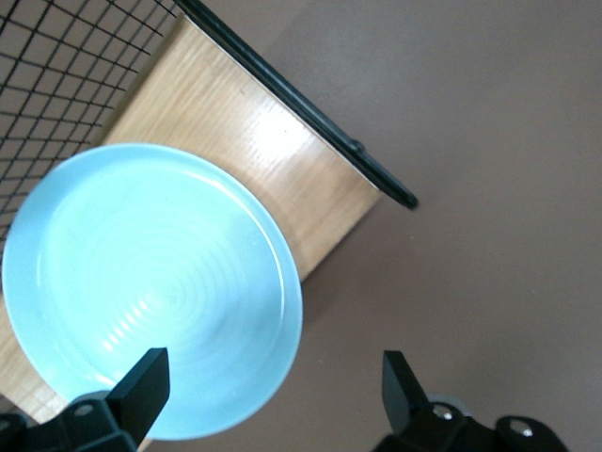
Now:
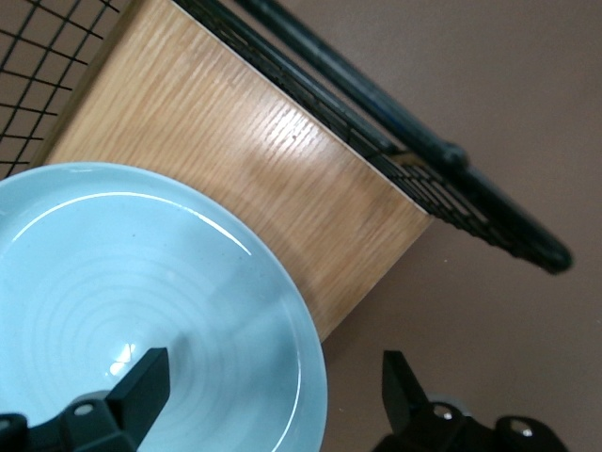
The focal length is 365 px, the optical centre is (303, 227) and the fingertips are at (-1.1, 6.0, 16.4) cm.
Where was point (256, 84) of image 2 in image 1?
[259, 92]
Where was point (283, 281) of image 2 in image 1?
[275, 234]
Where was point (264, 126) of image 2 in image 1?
[264, 122]
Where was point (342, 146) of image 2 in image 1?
[319, 139]
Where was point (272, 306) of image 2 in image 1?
[265, 254]
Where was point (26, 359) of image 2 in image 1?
[83, 287]
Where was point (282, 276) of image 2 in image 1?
[274, 231]
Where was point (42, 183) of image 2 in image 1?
[101, 158]
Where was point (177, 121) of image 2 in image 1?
[201, 116]
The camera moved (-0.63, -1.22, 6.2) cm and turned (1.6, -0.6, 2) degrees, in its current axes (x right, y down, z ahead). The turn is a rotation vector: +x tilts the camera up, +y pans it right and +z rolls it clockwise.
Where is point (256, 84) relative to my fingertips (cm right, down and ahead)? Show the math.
In image 1: (259, 92)
Lens distortion: small
With the camera's turn undone = (259, 92) rotated by (-1.6, 0.6, -2) degrees = (259, 105)
Disparity in y = 105 - 84 = 21 px
Pixels from centre = 105 - 227 = -122 px
Depth = (focal length * move down - pixels from centre * move ahead) / disparity = (365 * (-1.22) - (-122) * 6.2) / 21 = (-445.3 - (-756.4)) / 21 = 311.1 / 21 = 14.8 cm
Right of the camera = (x - centre x) * depth / focal length = (256 - 303) * 14.8 / 365 = -1.9 cm
Down from the camera = (y - centre y) * depth / focal length = (84 - 227) * 14.8 / 365 = -5.8 cm
From the fingertips = (right, down, depth) - fingertips = (-1.9, -5.8, 14.8) - (-1.1, 6.0, 16.4) = (-0.8, -11.8, -1.6) cm
Between the fingers? no
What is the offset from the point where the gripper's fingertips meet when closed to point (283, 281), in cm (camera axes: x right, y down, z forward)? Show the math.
In image 1: (275, 234)
Lens distortion: small
With the camera's turn undone = (275, 234) rotated by (-1.6, 0.6, -2) degrees = (279, 245)
Disparity in y = 245 - 281 = -36 px
Pixels from centre = 245 - 227 = 18 px
Depth = (focal length * move down - pixels from centre * move ahead) / disparity = (365 * (-1.22) - 18 * 6.2) / (-36) = (-445.3 - 111.6) / (-36) = -556.9 / (-36) = 15.5 cm
Right of the camera = (x - centre x) * depth / focal length = (283 - 303) * 15.5 / 365 = -0.8 cm
Down from the camera = (y - centre y) * depth / focal length = (281 - 227) * 15.5 / 365 = 2.3 cm
From the fingertips = (right, down, depth) - fingertips = (-0.8, 2.3, 15.5) - (-1.1, 6.0, 16.4) = (0.3, -3.7, -0.9) cm
Between the fingers? no
